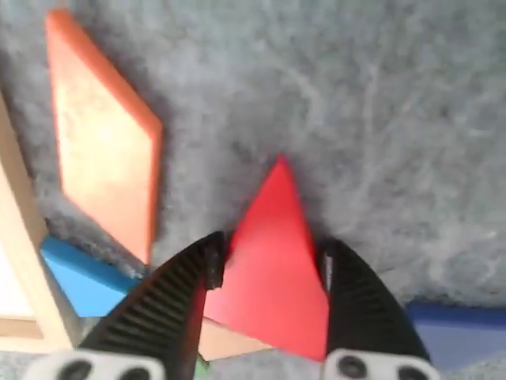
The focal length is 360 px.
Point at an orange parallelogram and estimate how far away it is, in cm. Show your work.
Pixel: (103, 142)
Edge pixels: (57, 141), (161, 130)
Size in the image = √((161 − 57)² + (141 − 130)²) = 105 px
True size ≈ 2.9 cm
Distance = focal length × true size / size in the image = 360 × 2.9 / 105 = 9.9 cm
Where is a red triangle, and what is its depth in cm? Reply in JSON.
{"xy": [273, 253], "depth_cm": 11.3}
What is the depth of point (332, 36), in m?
0.088
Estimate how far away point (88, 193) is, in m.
0.107
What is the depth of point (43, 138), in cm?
10.5
